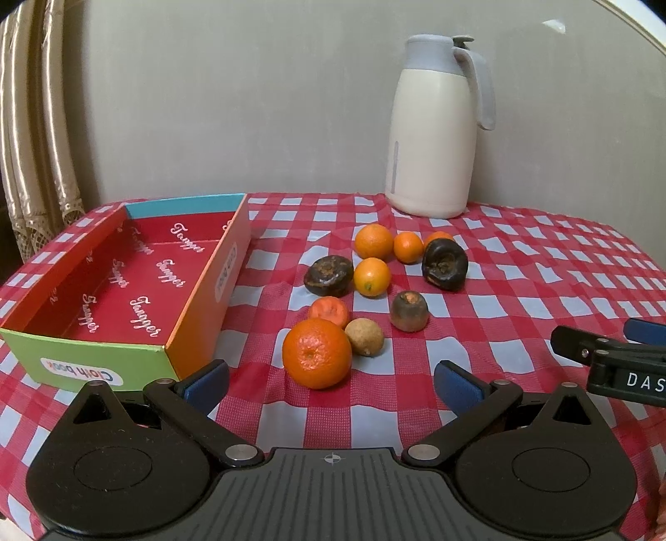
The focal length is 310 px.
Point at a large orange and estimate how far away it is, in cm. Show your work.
Pixel: (315, 348)
Endpoints: (312, 318), (321, 389)
Apparent size = √((321 - 312)² + (389 - 318)²) = 72 px
Actual size ≈ 4.2 cm
Depth = focal length · actual size / apparent size = 310 · 4.2 / 72 = 18.1 cm
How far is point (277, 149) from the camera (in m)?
0.502
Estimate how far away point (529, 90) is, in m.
0.390
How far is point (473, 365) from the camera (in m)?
0.197
